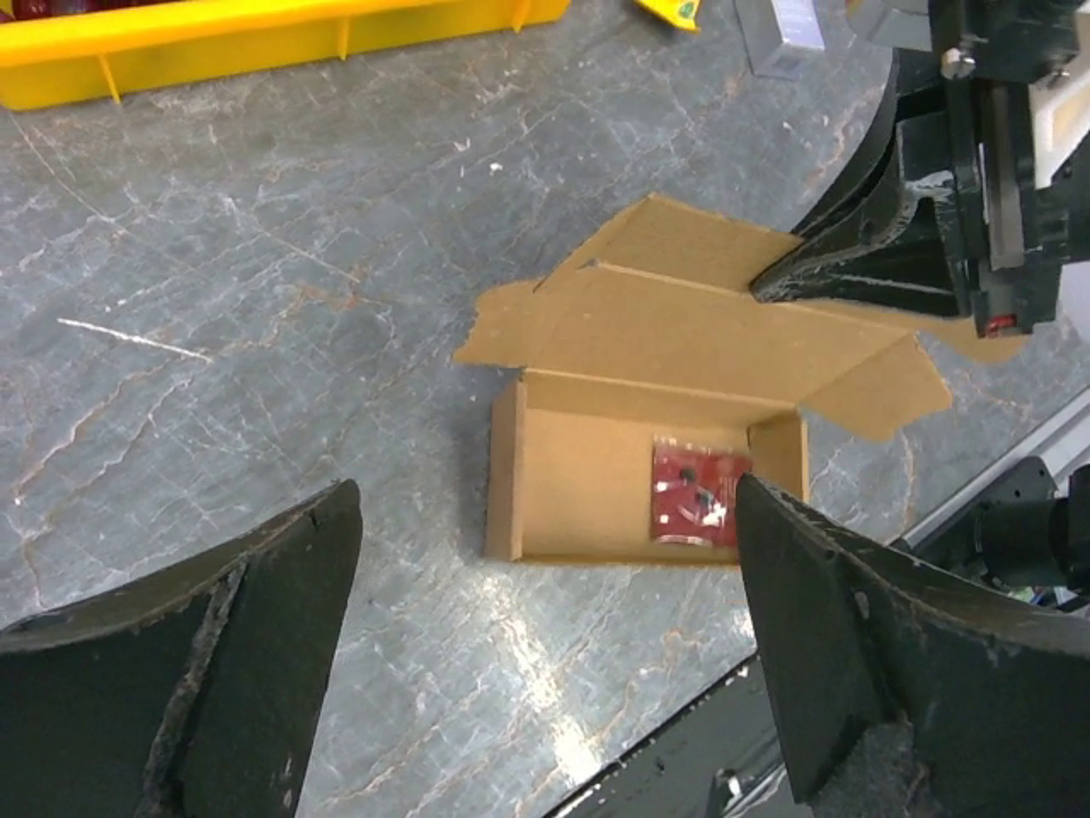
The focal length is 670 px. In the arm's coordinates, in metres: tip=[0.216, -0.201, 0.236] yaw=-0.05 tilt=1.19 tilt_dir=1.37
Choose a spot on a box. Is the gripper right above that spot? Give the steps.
Box: at (644, 341)
Where the gripper would land: (395, 564)
Error right in the picture ≈ 0.096 m
Error up in the picture ≈ 0.100 m
Picture right, in the arm's axes = (cos(yaw), sin(yaw)) = (cos(-0.05), sin(-0.05)) = (0.999, -0.050)
Picture up, in the arm's axes = (-sin(yaw), cos(yaw)) = (0.050, 0.999)
Move = error right × picture right + error up × picture up = 0.096 × (0.999, -0.050) + 0.100 × (0.050, 0.999) = (0.101, 0.095) m
Target = tip + move = (0.216, -0.201) + (0.101, 0.095) = (0.317, -0.106) m
Length of the move = √(0.101² + 0.095²) = 0.139 m
Lined up (within 0.02 m)? 0.139 ≥ 0.02, so no
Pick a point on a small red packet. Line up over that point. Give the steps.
Small red packet: at (694, 481)
Where the gripper would land: (395, 564)
Error right in the picture ≈ 0.180 m
Error up in the picture ≈ 0.055 m
Picture right, in the arm's axes = (cos(yaw), sin(yaw)) = (cos(-0.05), sin(-0.05)) = (0.999, -0.050)
Picture up, in the arm's axes = (-sin(yaw), cos(yaw)) = (0.050, 0.999)
Move = error right × picture right + error up × picture up = 0.180 × (0.999, -0.050) + 0.055 × (0.050, 0.999) = (0.183, 0.046) m
Target = tip + move = (0.216, -0.201) + (0.183, 0.046) = (0.399, -0.155) m
Length of the move = √(0.183² + 0.046²) = 0.189 m
Lined up before the move (within 0.02 m)? 0.189 ≥ 0.02, so no
